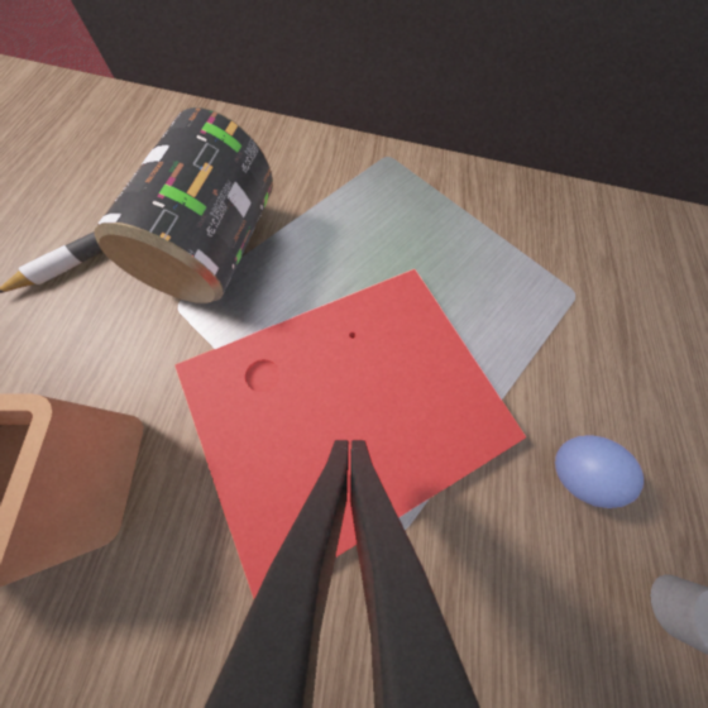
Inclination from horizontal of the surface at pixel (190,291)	90 degrees
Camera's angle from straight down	20 degrees
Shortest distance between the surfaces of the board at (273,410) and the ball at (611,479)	0.8 inches
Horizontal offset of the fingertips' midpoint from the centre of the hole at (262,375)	3.0 inches
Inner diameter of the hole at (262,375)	0.9 inches
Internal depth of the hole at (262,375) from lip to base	0.2 inches
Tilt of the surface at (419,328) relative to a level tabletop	0 degrees
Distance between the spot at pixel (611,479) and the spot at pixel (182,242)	10.9 inches
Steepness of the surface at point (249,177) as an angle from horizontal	64 degrees
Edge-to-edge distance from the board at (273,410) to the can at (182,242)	1.3 inches
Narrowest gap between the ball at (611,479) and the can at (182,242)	9.8 inches
